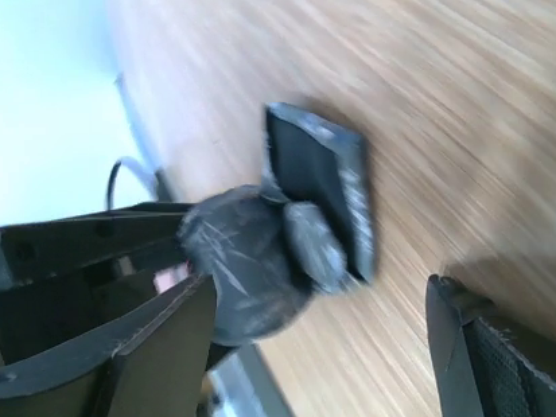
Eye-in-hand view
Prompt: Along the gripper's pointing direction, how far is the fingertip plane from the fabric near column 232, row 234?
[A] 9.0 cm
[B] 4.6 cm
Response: B

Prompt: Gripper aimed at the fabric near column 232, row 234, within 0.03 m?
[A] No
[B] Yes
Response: A

